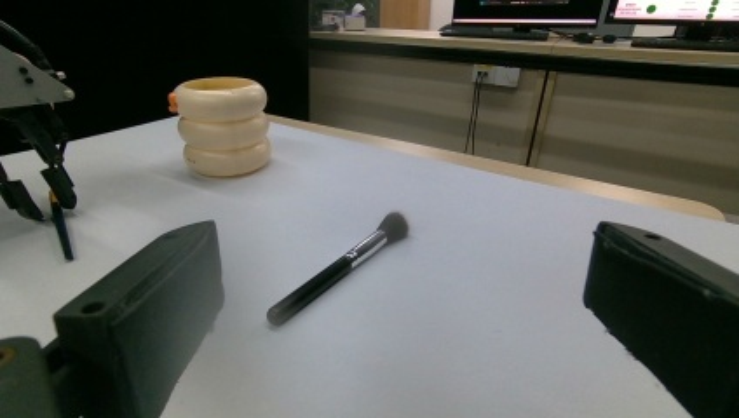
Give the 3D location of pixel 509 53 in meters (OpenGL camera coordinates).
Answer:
(0.397, 0.439, -1.054)

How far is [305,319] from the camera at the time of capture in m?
0.245

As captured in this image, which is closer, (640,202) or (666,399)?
(666,399)

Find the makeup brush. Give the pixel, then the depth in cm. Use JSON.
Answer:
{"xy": [338, 265], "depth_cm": 27.9}

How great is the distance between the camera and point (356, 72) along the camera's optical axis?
1688mm

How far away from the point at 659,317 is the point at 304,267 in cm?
24.7

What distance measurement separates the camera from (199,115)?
399mm

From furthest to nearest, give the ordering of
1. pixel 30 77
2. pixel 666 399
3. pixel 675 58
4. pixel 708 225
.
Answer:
pixel 675 58
pixel 708 225
pixel 30 77
pixel 666 399

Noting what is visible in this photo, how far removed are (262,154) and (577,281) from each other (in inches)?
13.83

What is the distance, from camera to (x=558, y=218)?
0.368 m

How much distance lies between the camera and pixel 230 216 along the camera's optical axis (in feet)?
1.179

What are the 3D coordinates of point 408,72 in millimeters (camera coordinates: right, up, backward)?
(170, 576, -1581)

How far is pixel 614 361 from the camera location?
0.716 ft

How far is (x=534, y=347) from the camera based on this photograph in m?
0.227

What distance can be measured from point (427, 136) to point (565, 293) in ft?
4.743

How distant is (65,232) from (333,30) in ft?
6.044

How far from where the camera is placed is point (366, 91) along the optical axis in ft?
5.578

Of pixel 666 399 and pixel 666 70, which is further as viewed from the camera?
pixel 666 70

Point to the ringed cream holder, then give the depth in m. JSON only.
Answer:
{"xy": [220, 128], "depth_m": 0.406}
